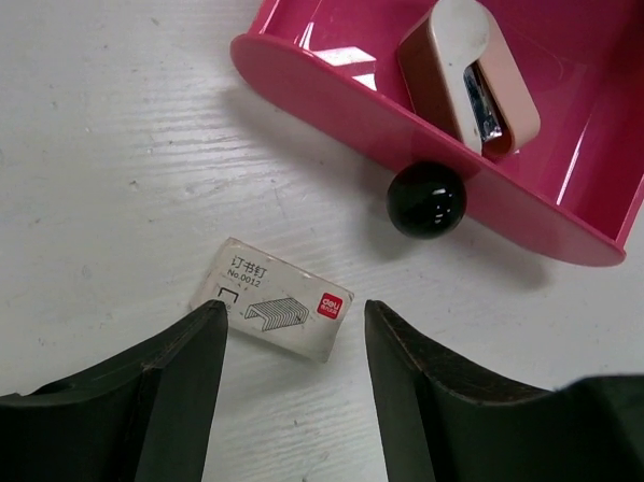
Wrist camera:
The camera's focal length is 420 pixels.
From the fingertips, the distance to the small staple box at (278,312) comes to 0.8 in.
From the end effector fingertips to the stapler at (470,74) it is 4.4 in.
